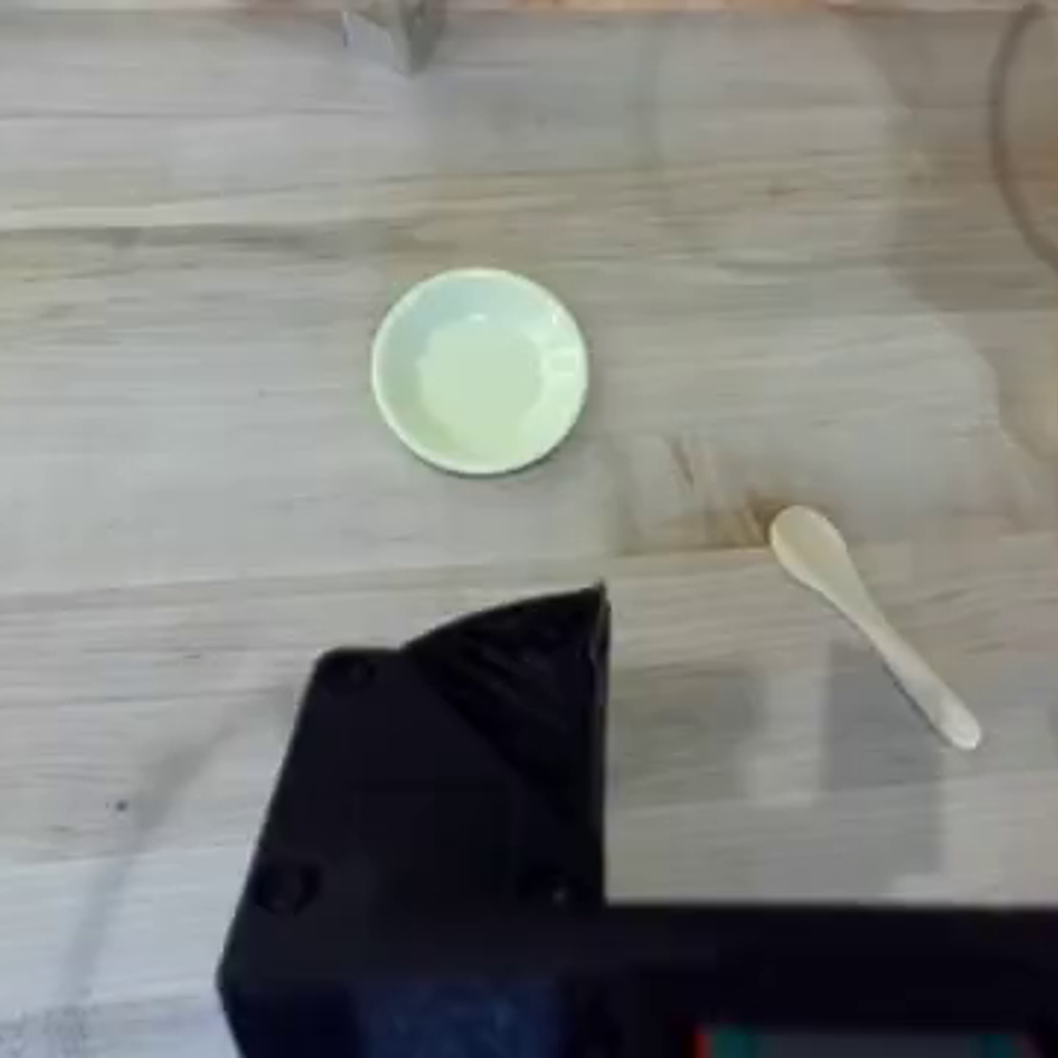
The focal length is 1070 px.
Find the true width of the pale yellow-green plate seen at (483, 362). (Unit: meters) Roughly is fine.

0.08m

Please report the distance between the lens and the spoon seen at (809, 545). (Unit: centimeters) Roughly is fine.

40cm

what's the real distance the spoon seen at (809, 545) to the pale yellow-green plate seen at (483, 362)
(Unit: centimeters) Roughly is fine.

14cm

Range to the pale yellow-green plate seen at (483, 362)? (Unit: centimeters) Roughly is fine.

40cm

